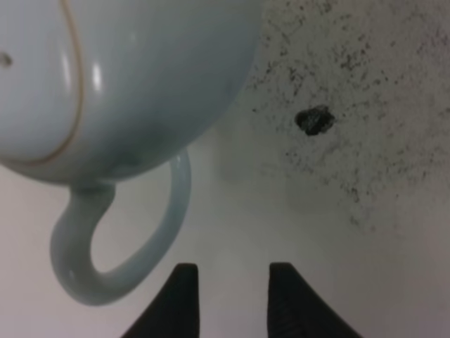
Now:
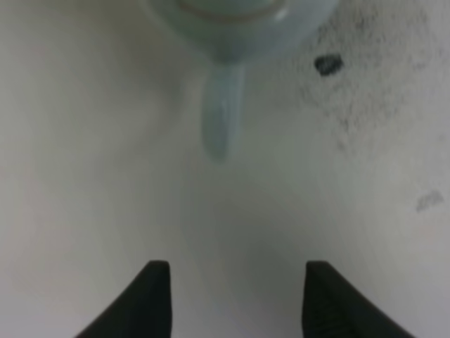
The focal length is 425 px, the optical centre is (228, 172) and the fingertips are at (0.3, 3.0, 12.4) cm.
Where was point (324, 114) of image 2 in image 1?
[323, 182]
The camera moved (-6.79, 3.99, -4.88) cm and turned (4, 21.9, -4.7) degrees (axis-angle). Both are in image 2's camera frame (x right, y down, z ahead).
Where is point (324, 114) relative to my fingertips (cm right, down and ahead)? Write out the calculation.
Match in image 1: (323, 182)
Lens distortion: small
Corrected for the turn = (323, 182) rotated by (-4, -21.9, 4.7) degrees = (156, 213)
Shift in x = 156 - 324 = -168 px
Pixels from centre = 156 - 228 = -72 px
Depth = (focal length * move right - pixels from centre * move ahead) / shift = (425 * (-6.79) - (-72) * (-4.88)) / (-168) = (-2885.75 - 351.36) / (-168) = -3237.11 / (-168) = 19.3 cm
Right of the camera = (x - centre x) * depth / focal length = (324 - 228) * 19.3 / 425 = 4.4 cm
Down from the camera = (y - centre y) * depth / focal length = (114 - 172) * 19.3 / 425 = -2.6 cm
From the fingertips = (right, down, depth) - fingertips = (4.4, -2.6, 19.3) - (0.3, 3.0, 12.4) = (4.1, -5.6, 6.9) cm
Would the fingertips close on that exact spot? no
